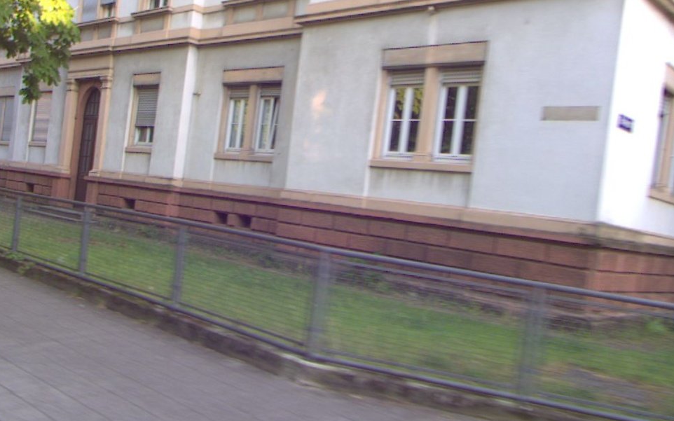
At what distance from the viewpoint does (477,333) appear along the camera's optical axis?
810cm

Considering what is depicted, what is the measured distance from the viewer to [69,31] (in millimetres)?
12938

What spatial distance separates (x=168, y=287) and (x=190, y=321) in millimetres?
1901

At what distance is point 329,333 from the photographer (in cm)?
664

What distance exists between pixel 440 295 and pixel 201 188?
7.27m

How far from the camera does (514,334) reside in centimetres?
788

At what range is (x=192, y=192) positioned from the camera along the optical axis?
54.1ft

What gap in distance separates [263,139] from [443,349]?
9.96 metres

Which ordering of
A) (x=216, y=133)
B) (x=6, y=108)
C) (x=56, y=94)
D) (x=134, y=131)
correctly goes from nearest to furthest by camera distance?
(x=216, y=133)
(x=134, y=131)
(x=56, y=94)
(x=6, y=108)

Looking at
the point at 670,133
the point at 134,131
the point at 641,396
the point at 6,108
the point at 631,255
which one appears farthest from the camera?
the point at 6,108

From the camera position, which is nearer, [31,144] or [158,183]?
[158,183]

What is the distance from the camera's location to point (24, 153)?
872 inches

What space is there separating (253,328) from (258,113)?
370 inches

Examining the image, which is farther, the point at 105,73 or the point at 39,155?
the point at 39,155

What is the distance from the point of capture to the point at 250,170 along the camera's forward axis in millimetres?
15390

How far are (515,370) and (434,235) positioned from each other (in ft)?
16.2

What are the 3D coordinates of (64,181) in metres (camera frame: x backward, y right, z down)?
(-20.21, -8.17, -0.83)

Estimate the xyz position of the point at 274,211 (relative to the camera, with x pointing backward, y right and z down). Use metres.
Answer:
(-14.57, -1.33, 0.02)

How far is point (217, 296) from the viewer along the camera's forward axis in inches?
315

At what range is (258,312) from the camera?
7.59m

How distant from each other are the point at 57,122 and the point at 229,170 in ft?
26.4

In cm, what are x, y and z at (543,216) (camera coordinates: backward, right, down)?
(-1017, 295, 8)

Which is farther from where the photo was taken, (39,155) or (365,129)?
(39,155)
